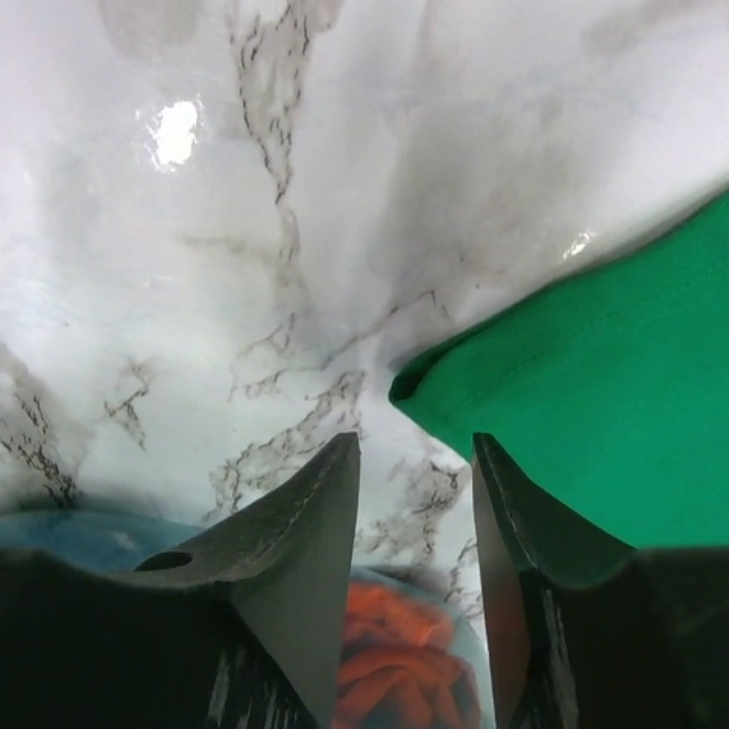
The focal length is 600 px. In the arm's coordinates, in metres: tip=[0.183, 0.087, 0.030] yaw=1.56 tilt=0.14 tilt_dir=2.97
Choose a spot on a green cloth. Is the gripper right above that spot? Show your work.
Green cloth: pixel (713, 388)
Spot straight below the gripper: (414, 396)
Offset right in the picture ≈ 0.082 m
Offset up in the picture ≈ 0.001 m
Picture right, in the arm's axes = (cos(yaw), sin(yaw)) = (cos(1.56), sin(1.56)) = (0.011, 1.000)
Picture up, in the arm's axes = (-sin(yaw), cos(yaw)) = (-1.000, 0.011)
Move = offset right × picture right + offset up × picture up = 0.082 × (0.011, 1.000) + 0.001 × (-1.000, 0.011) = (0.000, 0.082) m
New position = tip + move = (0.183, 0.087) + (0.000, 0.082) = (0.183, 0.169) m
Length of the move = √(0.000² + 0.082²) = 0.082 m
Lined up (within 0.02 m)? 0.082 ≥ 0.02, so no
